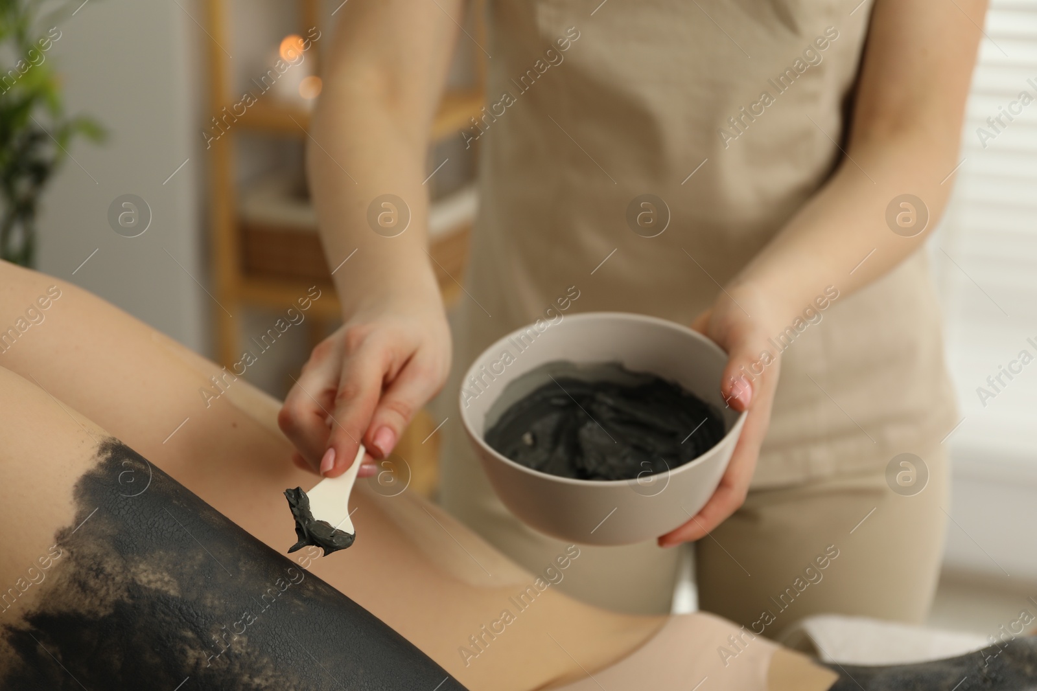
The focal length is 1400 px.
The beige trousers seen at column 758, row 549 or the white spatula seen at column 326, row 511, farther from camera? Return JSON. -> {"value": "beige trousers"}
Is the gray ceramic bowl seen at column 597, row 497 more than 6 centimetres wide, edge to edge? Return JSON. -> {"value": true}
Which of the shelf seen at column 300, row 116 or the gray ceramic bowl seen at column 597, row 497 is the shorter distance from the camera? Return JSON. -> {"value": "gray ceramic bowl"}
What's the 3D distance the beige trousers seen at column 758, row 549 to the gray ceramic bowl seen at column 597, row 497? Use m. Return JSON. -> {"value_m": 0.318}
